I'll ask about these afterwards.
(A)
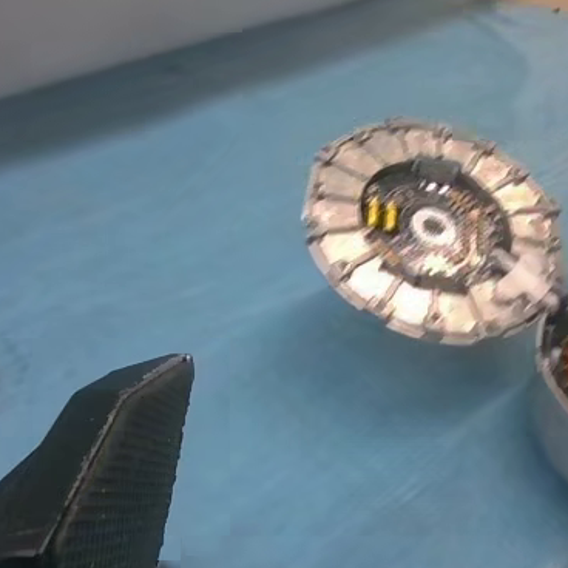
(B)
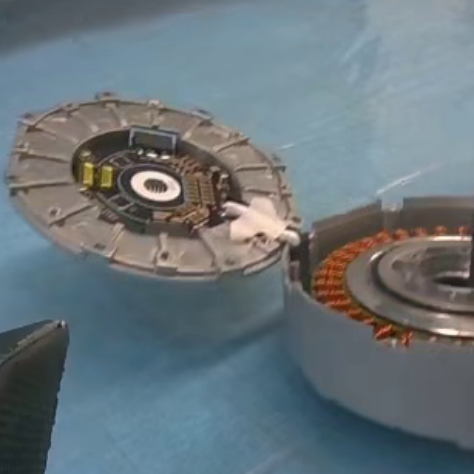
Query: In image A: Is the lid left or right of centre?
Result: right
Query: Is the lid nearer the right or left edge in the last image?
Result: left
